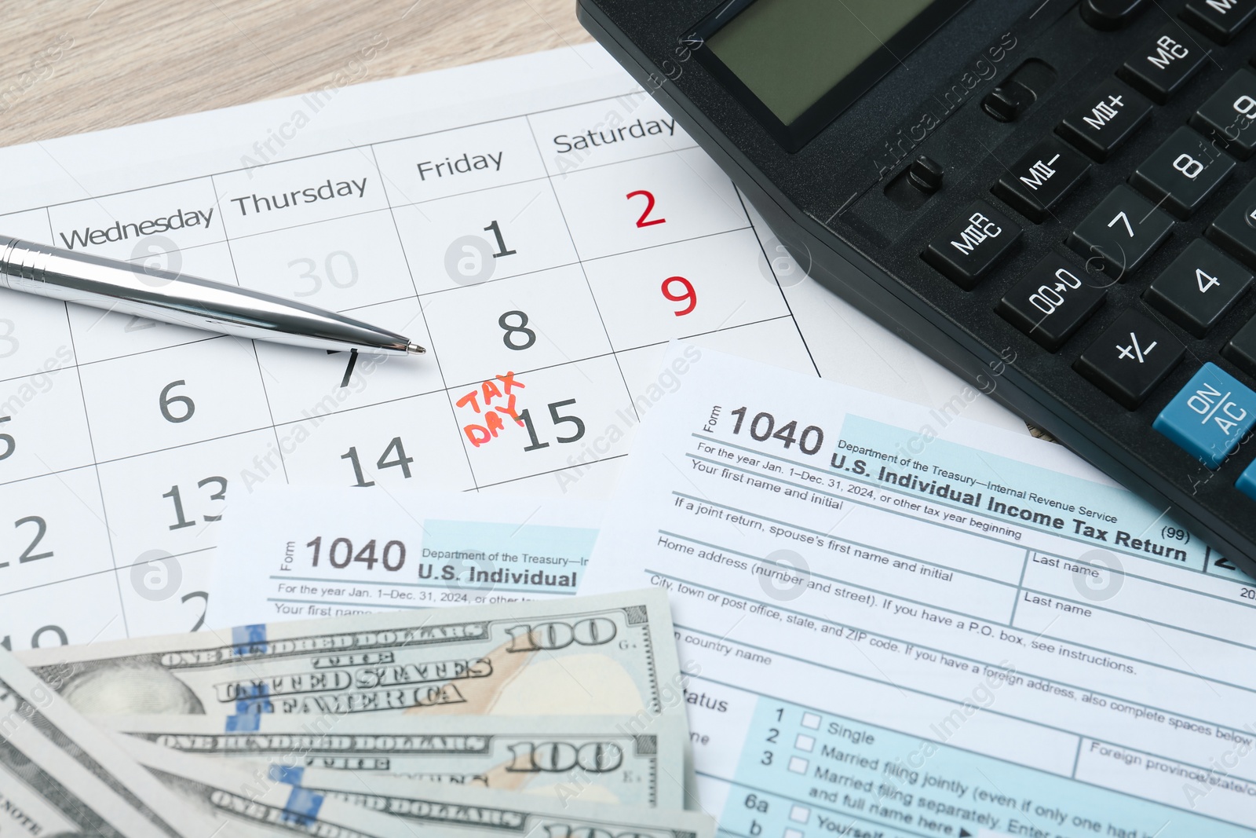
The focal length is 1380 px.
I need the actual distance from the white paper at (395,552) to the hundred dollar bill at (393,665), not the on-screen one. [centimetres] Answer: 2.3 cm.
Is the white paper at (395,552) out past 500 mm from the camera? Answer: No.
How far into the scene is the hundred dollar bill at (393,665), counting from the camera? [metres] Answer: 0.258 m.
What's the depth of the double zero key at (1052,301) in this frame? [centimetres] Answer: 26.9 cm.
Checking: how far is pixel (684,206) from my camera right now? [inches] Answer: 12.2 in.
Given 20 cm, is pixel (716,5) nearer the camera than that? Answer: No.
